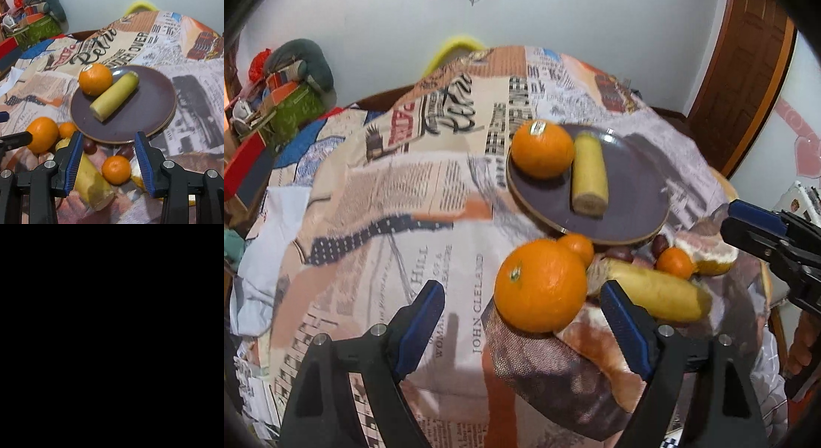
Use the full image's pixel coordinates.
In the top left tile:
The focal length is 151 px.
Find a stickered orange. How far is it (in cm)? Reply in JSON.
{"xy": [96, 82], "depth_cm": 27.4}
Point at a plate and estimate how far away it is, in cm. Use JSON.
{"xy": [151, 106], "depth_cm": 25.2}
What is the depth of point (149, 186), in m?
0.07
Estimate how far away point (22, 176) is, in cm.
6.7
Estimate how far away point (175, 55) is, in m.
0.37
